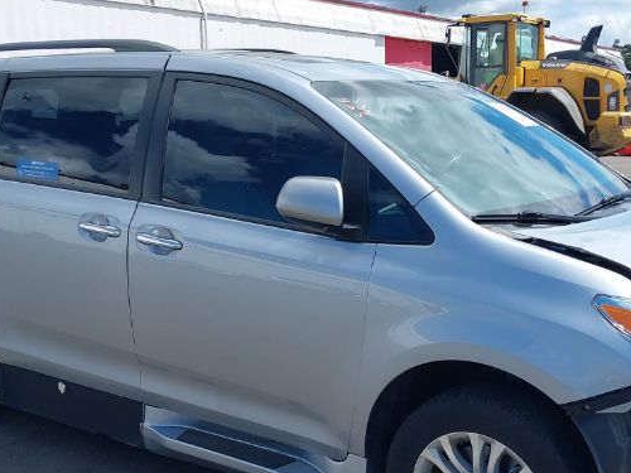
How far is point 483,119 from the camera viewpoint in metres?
4.33

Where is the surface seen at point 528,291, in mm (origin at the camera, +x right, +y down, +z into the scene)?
(731, 191, 3106)

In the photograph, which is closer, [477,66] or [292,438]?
[292,438]

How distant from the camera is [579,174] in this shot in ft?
14.1

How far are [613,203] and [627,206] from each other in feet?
0.20

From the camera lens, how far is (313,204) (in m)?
3.45

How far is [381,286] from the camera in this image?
3.37 m

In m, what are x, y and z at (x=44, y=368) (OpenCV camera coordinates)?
(-1.37, 0.67, 4.60)

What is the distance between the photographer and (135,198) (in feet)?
13.6

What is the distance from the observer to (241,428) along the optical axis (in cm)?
387

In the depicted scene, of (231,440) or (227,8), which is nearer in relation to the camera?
(231,440)

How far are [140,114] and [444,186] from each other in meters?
1.53

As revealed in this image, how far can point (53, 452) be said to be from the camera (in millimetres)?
4766

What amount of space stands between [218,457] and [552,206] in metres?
1.76

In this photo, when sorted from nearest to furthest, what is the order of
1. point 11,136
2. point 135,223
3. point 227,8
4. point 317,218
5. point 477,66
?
point 317,218 < point 135,223 < point 11,136 < point 477,66 < point 227,8

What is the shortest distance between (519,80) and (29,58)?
17.1 meters

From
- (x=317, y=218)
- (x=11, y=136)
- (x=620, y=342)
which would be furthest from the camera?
(x=11, y=136)

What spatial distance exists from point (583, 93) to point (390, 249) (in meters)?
18.4

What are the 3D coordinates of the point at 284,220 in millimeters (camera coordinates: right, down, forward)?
(-125, -65, 3703)

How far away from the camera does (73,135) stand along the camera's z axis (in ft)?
14.9

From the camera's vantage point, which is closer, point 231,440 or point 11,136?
point 231,440

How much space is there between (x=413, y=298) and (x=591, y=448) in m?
0.81

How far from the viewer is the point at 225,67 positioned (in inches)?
160
